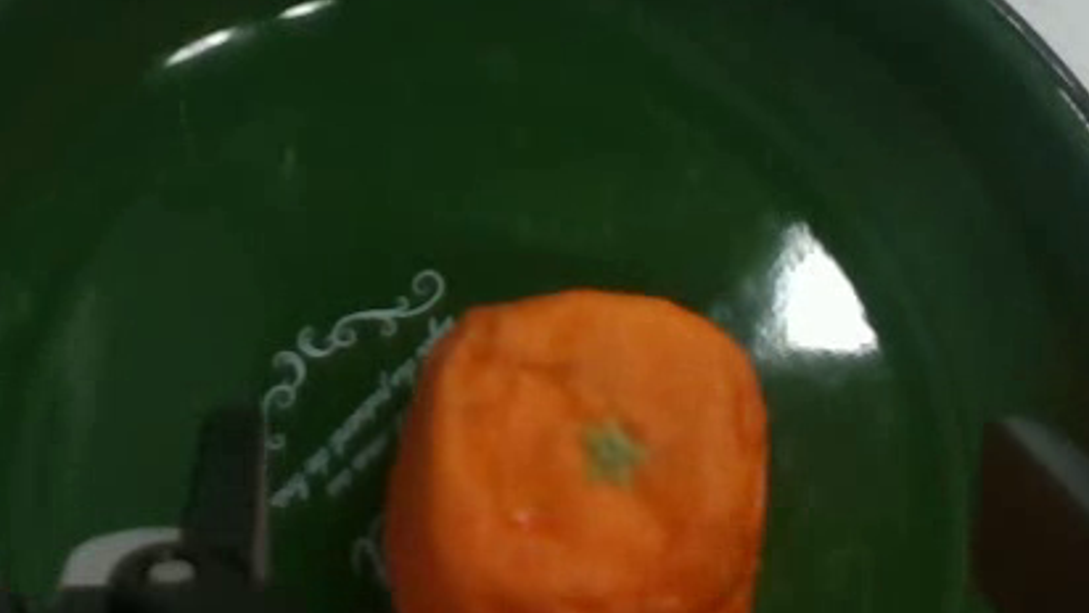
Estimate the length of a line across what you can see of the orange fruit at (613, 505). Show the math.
Real size ≈ 5.3 cm
Opposite edges: (390, 482), (766, 522)
Size in pixels = √((766 - 390)² + (522 - 482)²) = 378 px
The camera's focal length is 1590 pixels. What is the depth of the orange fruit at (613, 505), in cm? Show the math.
Depth = focal length × real size / size in pixels = 1590 × 5.3 / 378 = 22.3 cm
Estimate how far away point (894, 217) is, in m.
0.267
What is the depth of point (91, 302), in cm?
27.1
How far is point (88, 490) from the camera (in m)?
0.262
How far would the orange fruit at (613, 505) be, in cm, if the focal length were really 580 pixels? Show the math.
Depth = focal length × real size / size in pixels = 580 × 5.3 / 378 = 8.1 cm
